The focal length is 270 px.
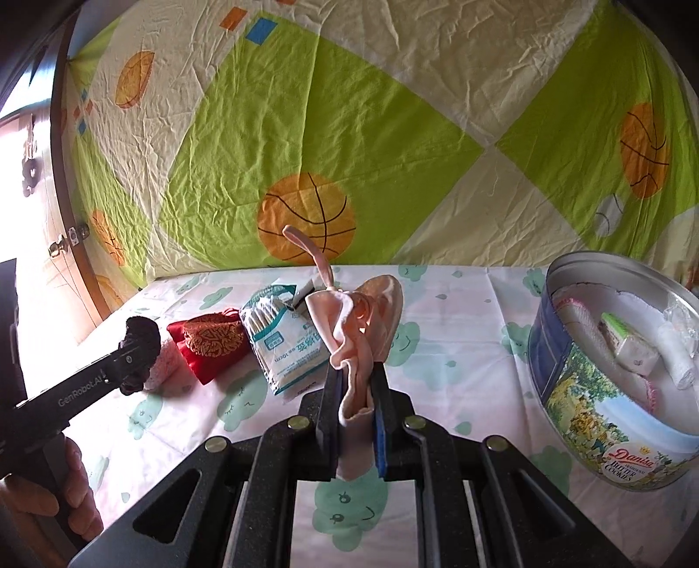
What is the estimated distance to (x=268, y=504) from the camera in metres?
0.046

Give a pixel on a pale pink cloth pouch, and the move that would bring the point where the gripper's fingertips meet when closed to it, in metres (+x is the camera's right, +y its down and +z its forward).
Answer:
(362, 332), offset (0.003, -0.023, -0.019)

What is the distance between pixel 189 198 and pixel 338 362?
413mm

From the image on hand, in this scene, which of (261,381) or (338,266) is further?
(338,266)

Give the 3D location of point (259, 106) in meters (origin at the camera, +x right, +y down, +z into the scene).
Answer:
(-0.119, -0.249, 0.263)

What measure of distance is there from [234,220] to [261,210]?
5.4 centimetres

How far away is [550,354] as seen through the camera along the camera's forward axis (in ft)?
0.495

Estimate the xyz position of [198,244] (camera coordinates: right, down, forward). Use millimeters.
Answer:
(-274, -100, 414)

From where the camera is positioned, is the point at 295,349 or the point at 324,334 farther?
the point at 295,349

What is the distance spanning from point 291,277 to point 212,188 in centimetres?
19.0

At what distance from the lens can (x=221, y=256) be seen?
0.426 m

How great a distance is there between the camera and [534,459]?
0.407ft

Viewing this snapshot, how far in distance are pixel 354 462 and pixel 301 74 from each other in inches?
14.46

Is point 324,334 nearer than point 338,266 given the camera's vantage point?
Yes

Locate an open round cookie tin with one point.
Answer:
[580, 402]

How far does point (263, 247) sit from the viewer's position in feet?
1.300

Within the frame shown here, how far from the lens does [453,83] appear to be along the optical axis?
21.2cm

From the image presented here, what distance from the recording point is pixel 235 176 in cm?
32.6

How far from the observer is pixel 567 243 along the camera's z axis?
29.3 cm
